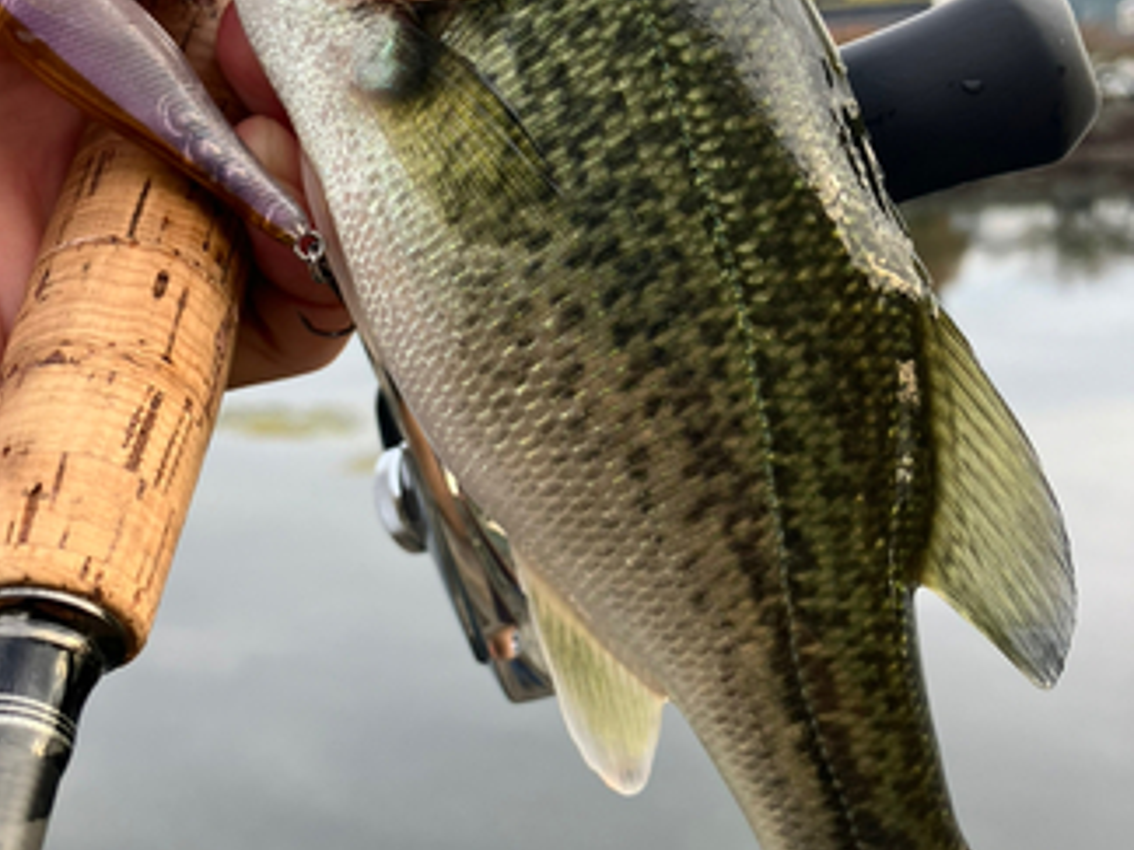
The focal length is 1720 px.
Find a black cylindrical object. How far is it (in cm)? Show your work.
Position in the image: (974, 89)
Endpoints: (866, 124), (1083, 50)
Apparent size = sqrt((1083 - 866)**2 + (124 - 50)**2) = 229 px
True size ~ 3.7 cm
Depth = focal length * true size / apparent size = 1720 * 3.7 / 229 = 27.8 cm
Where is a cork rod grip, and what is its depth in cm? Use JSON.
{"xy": [110, 372], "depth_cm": 26.1}
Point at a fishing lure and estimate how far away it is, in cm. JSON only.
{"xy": [75, 8], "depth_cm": 26.9}
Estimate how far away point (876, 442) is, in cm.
26.4
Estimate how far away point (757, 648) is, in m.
0.27
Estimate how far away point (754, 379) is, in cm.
26.0
